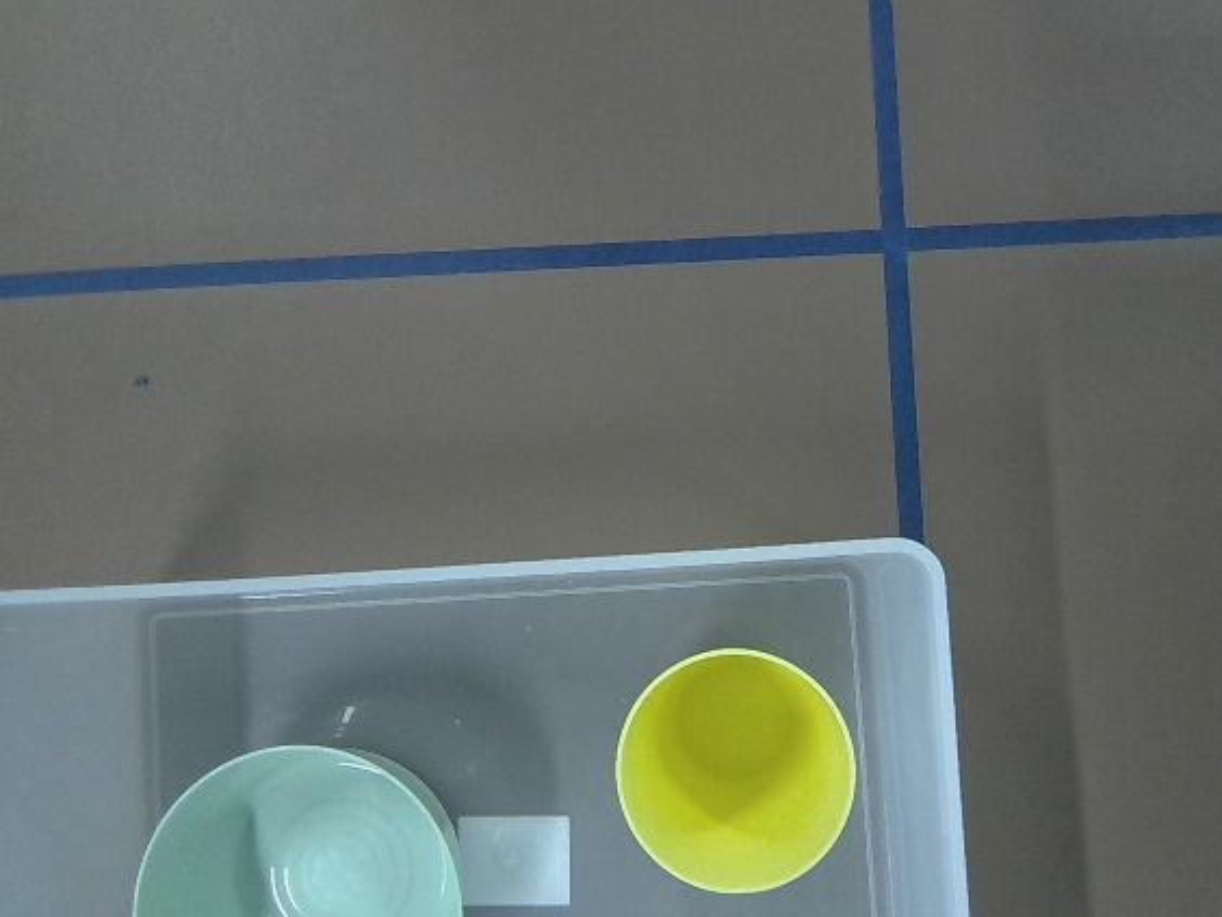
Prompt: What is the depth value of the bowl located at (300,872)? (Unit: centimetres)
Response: The depth is 40.7 cm.

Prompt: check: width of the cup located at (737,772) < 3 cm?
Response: Nope.

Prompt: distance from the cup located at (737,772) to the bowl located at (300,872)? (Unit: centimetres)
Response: 18.2 cm

